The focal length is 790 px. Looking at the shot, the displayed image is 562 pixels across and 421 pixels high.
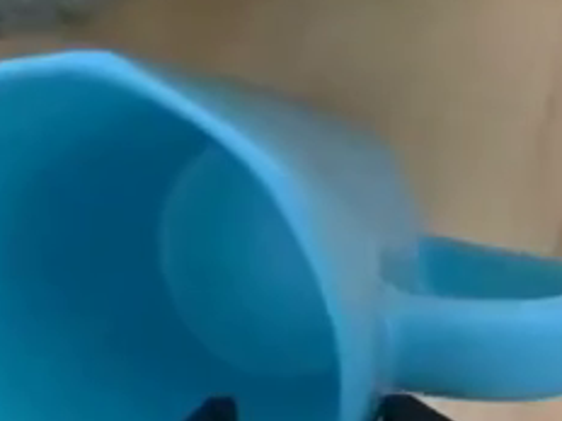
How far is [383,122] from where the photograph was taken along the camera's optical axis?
0.195 metres

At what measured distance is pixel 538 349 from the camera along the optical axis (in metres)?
0.111

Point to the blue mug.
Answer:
[105, 310]

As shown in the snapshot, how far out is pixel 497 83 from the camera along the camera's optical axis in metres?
0.185

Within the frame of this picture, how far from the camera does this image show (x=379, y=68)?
19.4 centimetres

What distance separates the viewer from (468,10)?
0.608 feet

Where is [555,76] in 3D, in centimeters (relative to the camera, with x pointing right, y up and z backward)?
(6.1, 2.9, -18.1)

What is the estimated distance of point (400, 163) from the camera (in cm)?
19.4

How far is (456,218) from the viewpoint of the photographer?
19.3cm

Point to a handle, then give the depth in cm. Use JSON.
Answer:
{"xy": [505, 325], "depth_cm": 11.1}

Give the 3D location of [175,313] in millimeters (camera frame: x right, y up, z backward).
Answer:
(-27, -27, -202)

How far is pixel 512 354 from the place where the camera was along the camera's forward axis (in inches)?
4.37
